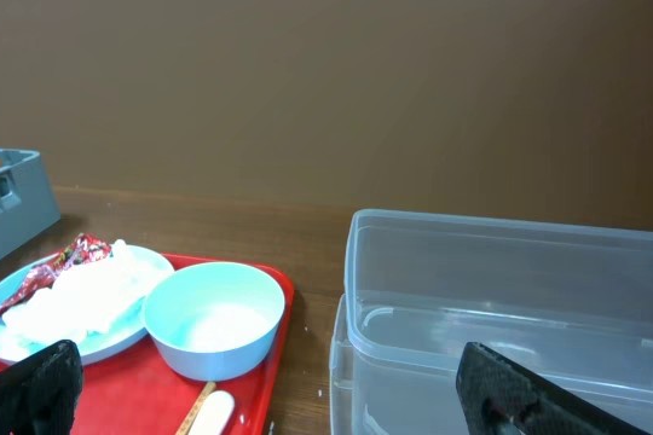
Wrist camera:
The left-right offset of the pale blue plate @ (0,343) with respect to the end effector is 239 millimetres to the left.
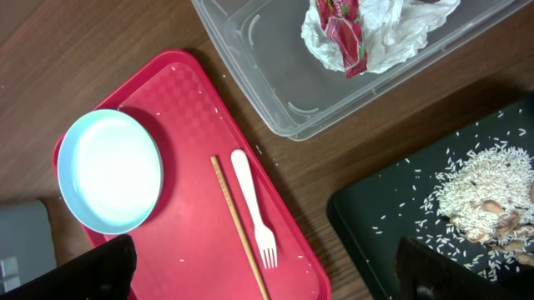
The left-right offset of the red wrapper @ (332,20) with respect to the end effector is 73 millimetres to the right.
